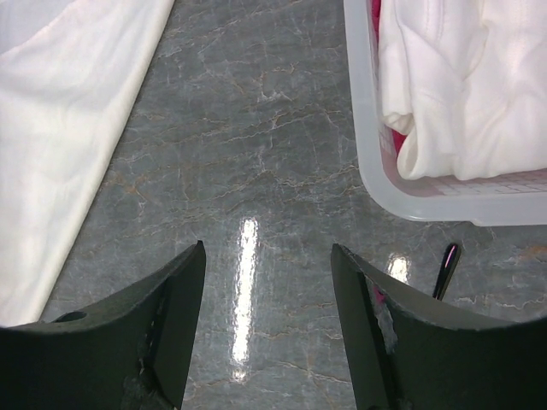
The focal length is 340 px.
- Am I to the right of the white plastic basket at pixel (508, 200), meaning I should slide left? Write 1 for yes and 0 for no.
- 0
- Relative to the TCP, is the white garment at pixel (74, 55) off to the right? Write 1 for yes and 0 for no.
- 0
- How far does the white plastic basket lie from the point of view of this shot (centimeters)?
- 18.7 centimetres
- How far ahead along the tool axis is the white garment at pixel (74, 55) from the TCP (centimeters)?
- 31.9 centimetres
